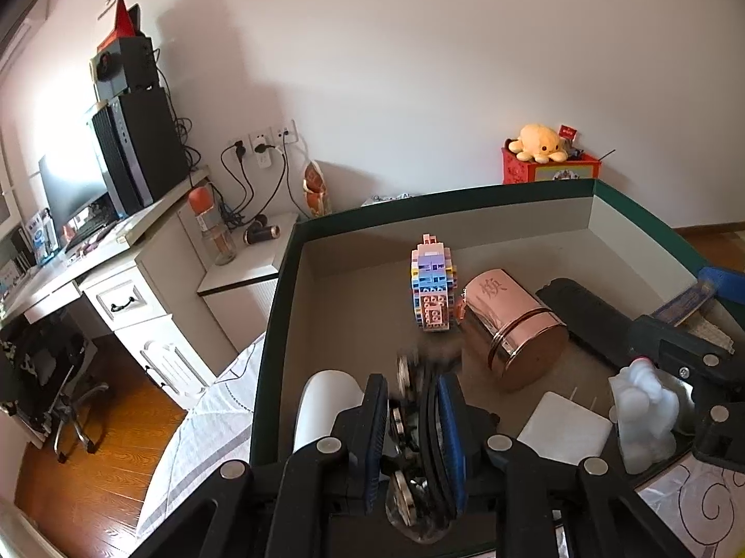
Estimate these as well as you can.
Which horizontal direction does the pink tin near 511,333 take toward the green-rimmed storage box near 284,305 in this image, right or left?
A) left B) right
A
Relative position in the image: is the green-rimmed storage box near 284,305 right or left of the pastel brick toy?
A) right B) left
B
For the pastel brick toy to end up at the pale blue figurine, does it shift right or left?
A) left B) right
B
